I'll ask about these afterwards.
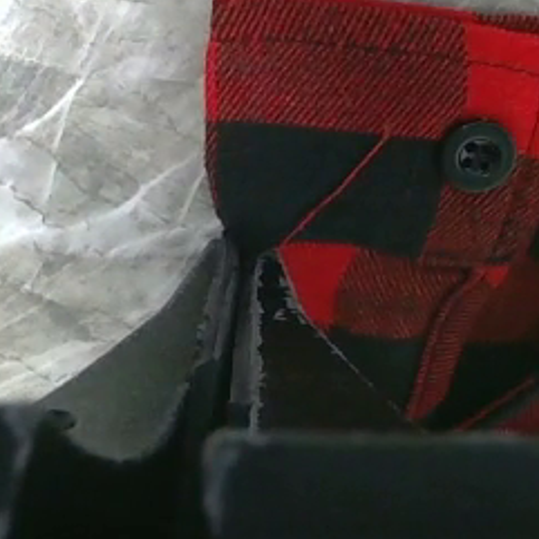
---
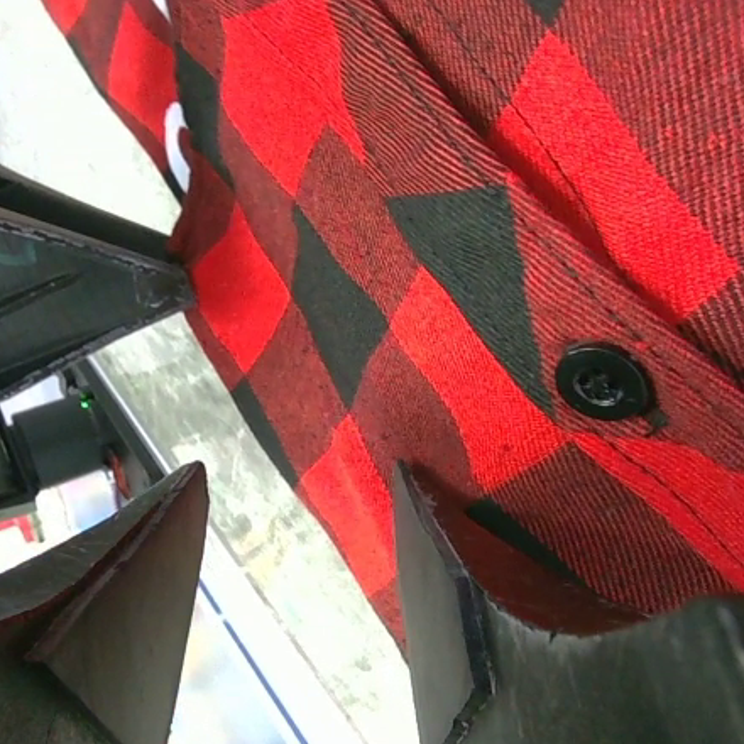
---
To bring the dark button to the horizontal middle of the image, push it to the left.
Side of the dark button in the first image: right.
